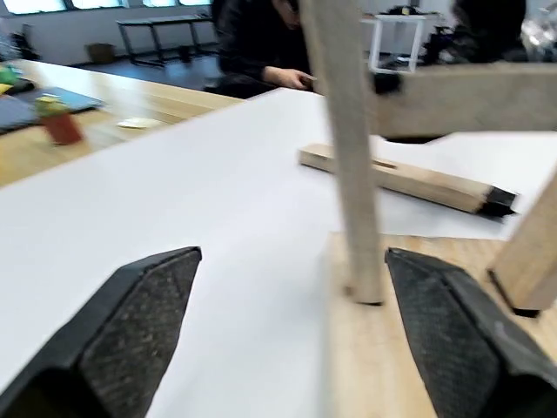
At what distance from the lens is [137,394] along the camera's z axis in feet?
0.199

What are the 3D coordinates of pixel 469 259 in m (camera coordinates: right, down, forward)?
(0.140, 0.023, 0.202)

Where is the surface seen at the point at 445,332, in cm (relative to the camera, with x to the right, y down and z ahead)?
(3.8, 2.4, 6.3)

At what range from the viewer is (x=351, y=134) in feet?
0.370

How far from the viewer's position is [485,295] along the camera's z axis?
60 millimetres

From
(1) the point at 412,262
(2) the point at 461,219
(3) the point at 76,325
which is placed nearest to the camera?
(3) the point at 76,325

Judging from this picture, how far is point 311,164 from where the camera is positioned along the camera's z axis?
1.108 ft

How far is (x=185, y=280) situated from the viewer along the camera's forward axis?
8.8cm

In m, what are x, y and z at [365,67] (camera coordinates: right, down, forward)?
(0.030, -0.062, 0.101)

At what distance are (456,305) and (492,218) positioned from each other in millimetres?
254

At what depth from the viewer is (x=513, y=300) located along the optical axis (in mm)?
162

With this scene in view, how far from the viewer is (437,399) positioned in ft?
0.217

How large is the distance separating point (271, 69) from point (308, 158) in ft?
2.707

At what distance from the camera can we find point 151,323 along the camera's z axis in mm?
67

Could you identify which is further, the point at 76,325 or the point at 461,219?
the point at 461,219

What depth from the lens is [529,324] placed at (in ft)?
0.518

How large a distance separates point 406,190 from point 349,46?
0.218m

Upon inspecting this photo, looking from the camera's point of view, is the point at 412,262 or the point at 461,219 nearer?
the point at 412,262

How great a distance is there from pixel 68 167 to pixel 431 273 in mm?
427

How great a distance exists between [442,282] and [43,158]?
0.541 metres

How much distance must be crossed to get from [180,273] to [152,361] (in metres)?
0.025

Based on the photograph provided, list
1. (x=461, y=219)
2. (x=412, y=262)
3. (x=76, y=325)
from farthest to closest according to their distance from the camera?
(x=461, y=219) > (x=412, y=262) > (x=76, y=325)
